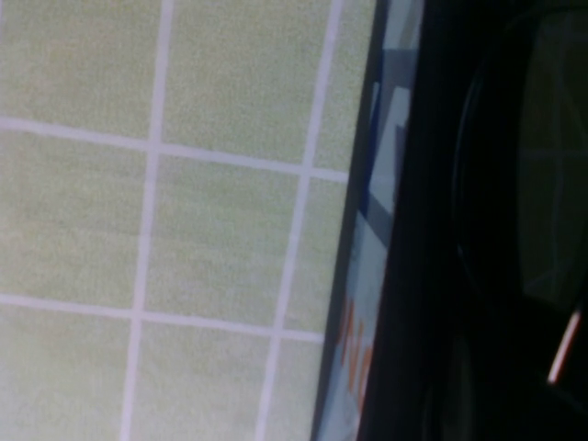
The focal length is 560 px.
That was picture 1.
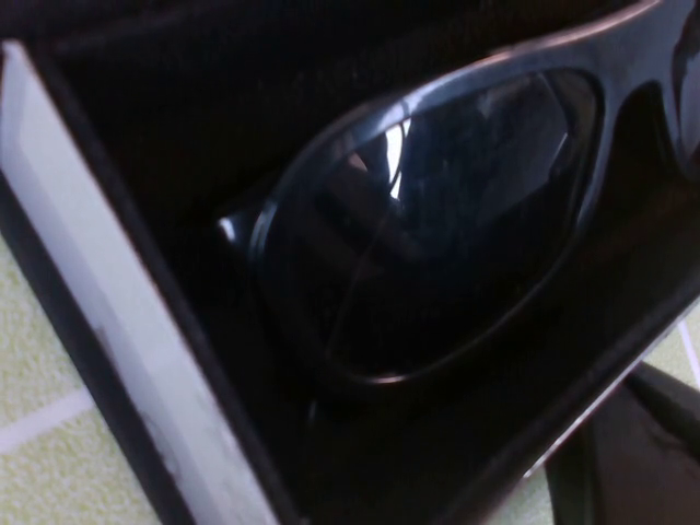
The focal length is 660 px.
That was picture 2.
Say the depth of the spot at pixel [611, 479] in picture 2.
About 7.6 cm
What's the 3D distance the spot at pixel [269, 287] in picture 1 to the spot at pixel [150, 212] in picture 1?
About 4.0 cm
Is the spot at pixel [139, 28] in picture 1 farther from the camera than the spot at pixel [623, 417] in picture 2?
Yes
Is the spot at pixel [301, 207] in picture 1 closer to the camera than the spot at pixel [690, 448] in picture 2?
No
